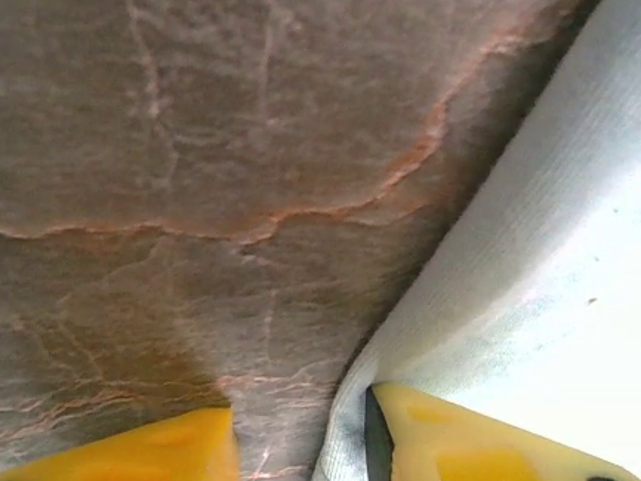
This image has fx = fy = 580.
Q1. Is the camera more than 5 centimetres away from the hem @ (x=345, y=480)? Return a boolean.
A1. True

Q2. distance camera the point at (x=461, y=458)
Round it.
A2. Approximately 7 centimetres.

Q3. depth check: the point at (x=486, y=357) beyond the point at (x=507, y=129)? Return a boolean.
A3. True

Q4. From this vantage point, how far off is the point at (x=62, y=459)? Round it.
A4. 7 centimetres, roughly.

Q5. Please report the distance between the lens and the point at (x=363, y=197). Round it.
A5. Looks like 7 centimetres.

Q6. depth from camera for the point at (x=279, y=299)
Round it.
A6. Looks like 7 centimetres.

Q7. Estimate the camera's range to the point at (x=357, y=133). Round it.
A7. Roughly 6 centimetres.

